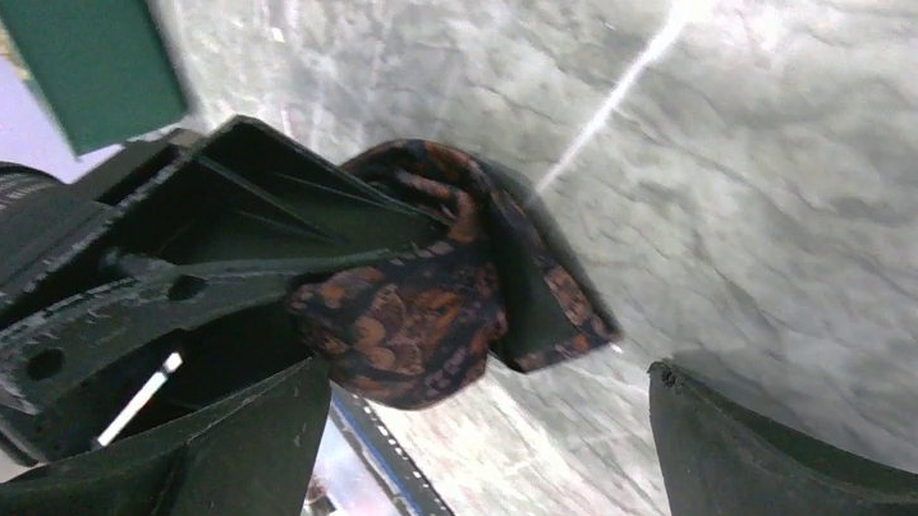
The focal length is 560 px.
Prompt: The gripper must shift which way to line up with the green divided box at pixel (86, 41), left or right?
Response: Left

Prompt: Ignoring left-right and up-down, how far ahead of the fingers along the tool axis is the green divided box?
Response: 28.6 cm

